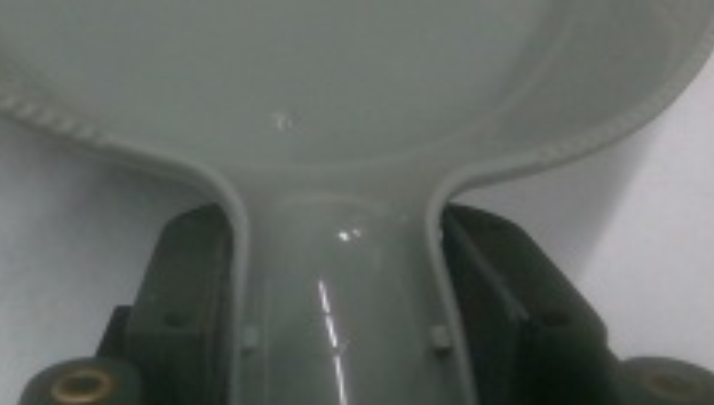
What distance is the spot at (530, 279) from the camera at? Use centimeters. Format: JSON
Answer:
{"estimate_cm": 8.6}
need distance the spot at (166, 104) to the spot at (176, 368)
Use centimeters. Format: JSON
Answer:
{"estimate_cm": 7.9}
Is the spot at (712, 142) more remote from the camera than the spot at (60, 355)? Format: JSON
Answer:
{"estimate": true}
Tell me: the spot at (176, 368) or the spot at (286, 66), which is nearer the camera? Format: JSON
Answer:
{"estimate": "spot at (176, 368)"}
is the spot at (166, 104) further away than 33 cm from cam
Format: JSON
Answer:
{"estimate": false}
Measure the straight-line distance from the spot at (561, 341) to the spot at (60, 355). Use centimeters. Format: JSON
Answer:
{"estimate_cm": 9.3}
